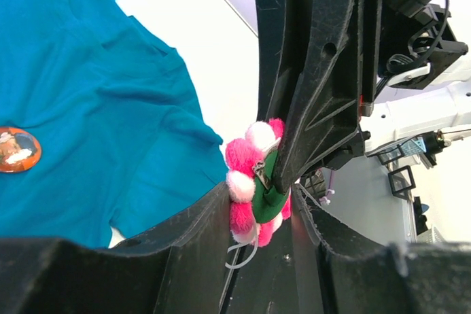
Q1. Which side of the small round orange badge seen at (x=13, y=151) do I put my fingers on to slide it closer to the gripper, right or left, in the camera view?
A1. left

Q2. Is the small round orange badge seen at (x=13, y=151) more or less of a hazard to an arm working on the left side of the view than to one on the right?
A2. more

